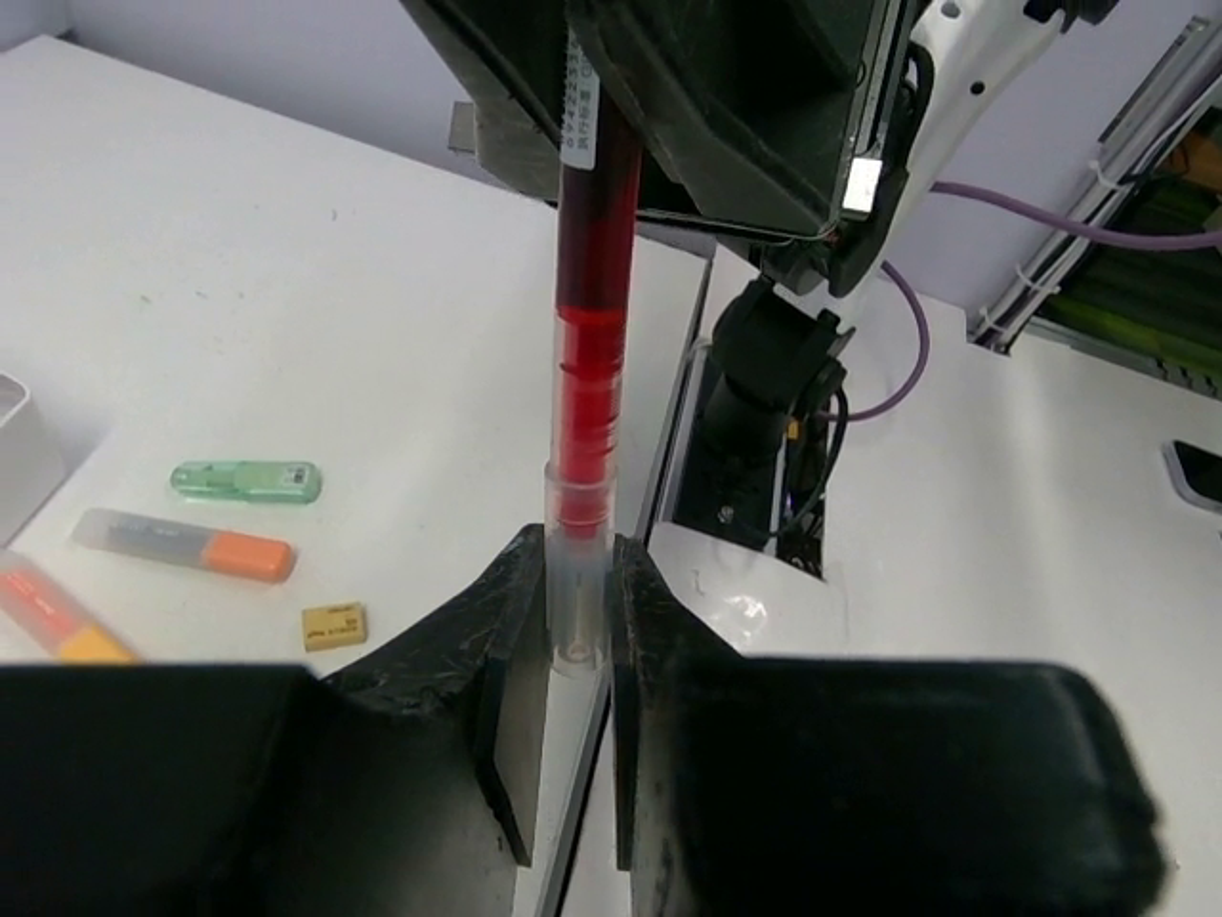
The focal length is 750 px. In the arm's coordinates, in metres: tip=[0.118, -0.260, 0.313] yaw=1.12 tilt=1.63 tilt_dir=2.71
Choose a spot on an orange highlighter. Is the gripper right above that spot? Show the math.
Orange highlighter: at (35, 602)
Going straight down, the gripper lands at: (580, 549)
Offset right in the picture ~ -0.244 m
Offset up in the picture ~ 0.119 m (as if seen from straight overhead; perspective puts the point's pixel below the landing spot)
Picture right, in the arm's axes = (cos(yaw), sin(yaw)) = (cos(1.12), sin(1.12)) = (0.436, 0.900)
Picture up, in the arm's axes = (-sin(yaw), cos(yaw)) = (-0.900, 0.436)
Move = offset right * picture right + offset up * picture up = -0.244 * (0.436, 0.900) + 0.119 * (-0.900, 0.436) = (-0.213, -0.168) m
Target = tip + move = (0.118, -0.260) + (-0.213, -0.168) = (-0.095, -0.428) m
Length of the move = sqrt((-0.213)**2 + (-0.168)**2) = 0.271 m
Lined up (within 0.02 m)? 0.271 >= 0.02, so no
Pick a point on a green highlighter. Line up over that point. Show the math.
Green highlighter: at (256, 482)
Going straight down, the gripper lands at: (580, 549)
Offset right in the picture ~ -0.164 m
Offset up in the picture ~ 0.217 m
Picture right, in the arm's axes = (cos(yaw), sin(yaw)) = (cos(1.12), sin(1.12)) = (0.436, 0.900)
Picture up, in the arm's axes = (-sin(yaw), cos(yaw)) = (-0.900, 0.436)
Move = offset right * picture right + offset up * picture up = -0.164 * (0.436, 0.900) + 0.217 * (-0.900, 0.436) = (-0.267, -0.053) m
Target = tip + move = (0.118, -0.260) + (-0.267, -0.053) = (-0.149, -0.313) m
Length of the move = sqrt((-0.267)**2 + (-0.053)**2) = 0.272 m
Already lined up (within 0.02 m)? 0.272 >= 0.02, so no
